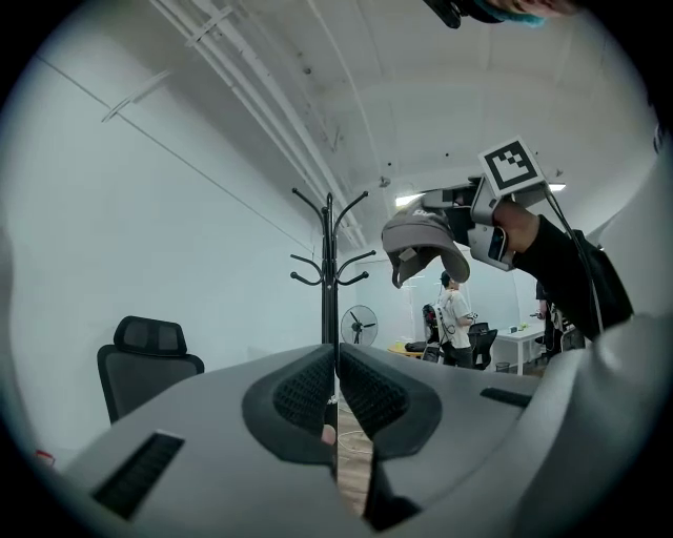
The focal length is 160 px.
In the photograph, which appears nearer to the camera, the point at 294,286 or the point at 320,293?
the point at 294,286

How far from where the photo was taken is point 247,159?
4.398ft

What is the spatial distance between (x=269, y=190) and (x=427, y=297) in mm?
3295

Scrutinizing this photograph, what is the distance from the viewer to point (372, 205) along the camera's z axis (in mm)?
3613

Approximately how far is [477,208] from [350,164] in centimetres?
319.9

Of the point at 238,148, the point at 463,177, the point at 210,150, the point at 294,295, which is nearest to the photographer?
the point at 210,150

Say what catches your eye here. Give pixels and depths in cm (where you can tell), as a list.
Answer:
- cap [421, 243]
- stand [329, 272]: 55.2 cm

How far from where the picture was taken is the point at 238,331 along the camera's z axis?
1107 millimetres

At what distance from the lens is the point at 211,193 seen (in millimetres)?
986

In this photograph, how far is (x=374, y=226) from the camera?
383.4 centimetres

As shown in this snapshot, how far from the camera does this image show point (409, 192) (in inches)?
95.18

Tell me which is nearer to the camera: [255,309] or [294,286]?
[255,309]

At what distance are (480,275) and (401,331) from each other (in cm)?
202.5

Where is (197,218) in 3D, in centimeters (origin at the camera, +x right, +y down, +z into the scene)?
(-95.1, -33.6, 87.9)

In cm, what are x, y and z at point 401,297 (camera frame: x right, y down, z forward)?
(139.2, 66.1, 315.8)

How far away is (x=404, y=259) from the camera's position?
0.296m

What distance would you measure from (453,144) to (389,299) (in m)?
3.286

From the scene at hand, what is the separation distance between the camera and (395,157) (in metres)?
2.492
